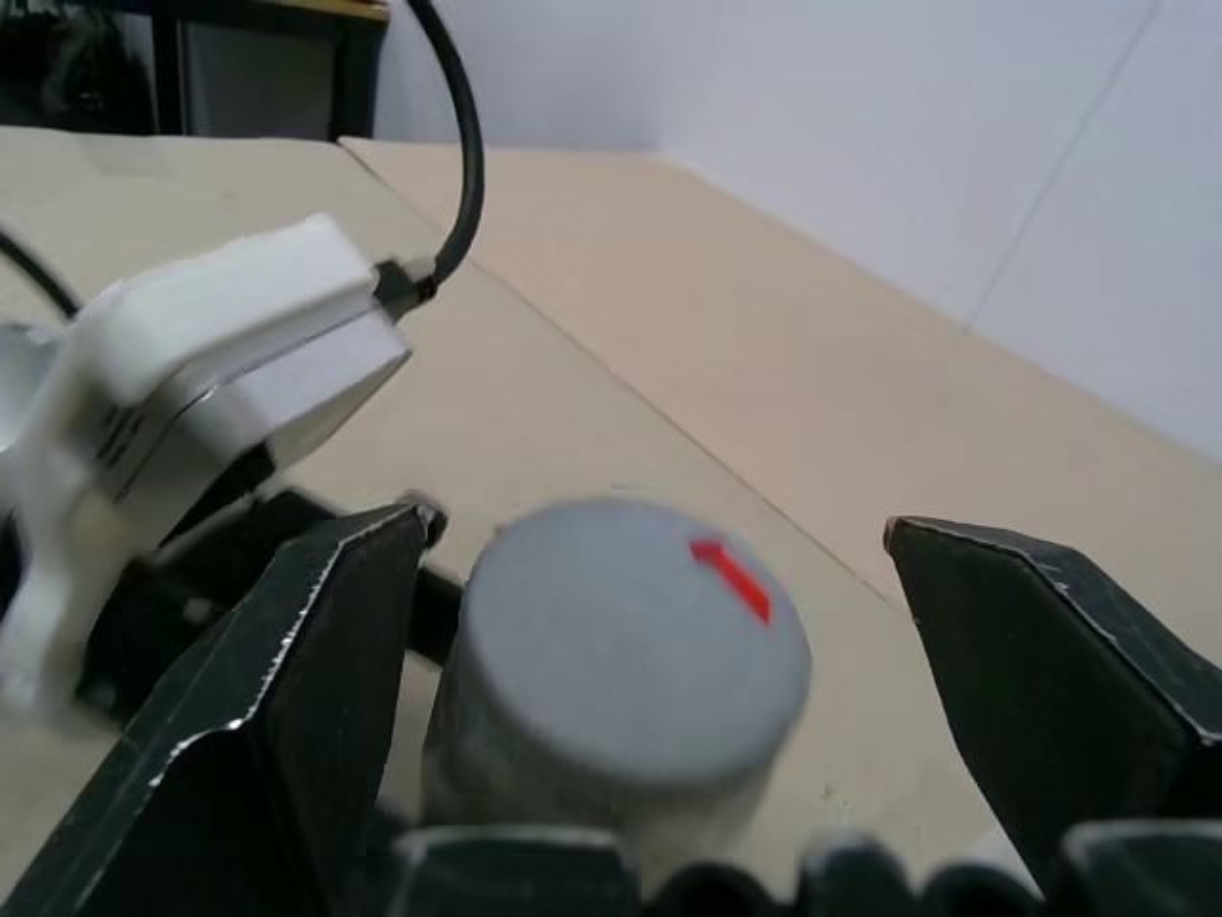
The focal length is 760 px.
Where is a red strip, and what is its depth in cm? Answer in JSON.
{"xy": [711, 553], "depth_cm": 12.6}
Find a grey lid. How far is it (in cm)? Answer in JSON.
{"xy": [613, 644], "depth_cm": 10.9}
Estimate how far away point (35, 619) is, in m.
0.124
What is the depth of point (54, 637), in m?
0.125
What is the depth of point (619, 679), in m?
0.106
